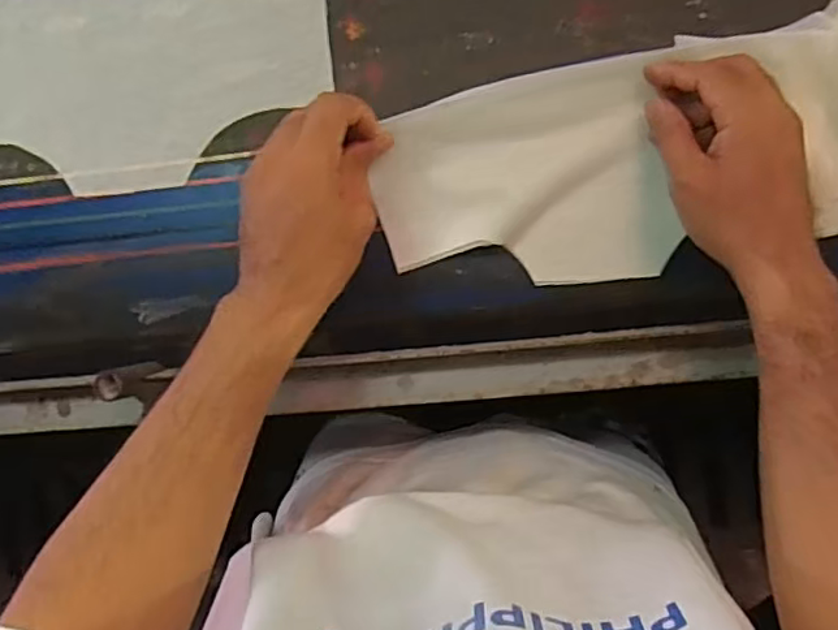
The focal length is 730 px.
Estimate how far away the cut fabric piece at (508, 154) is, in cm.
48.1
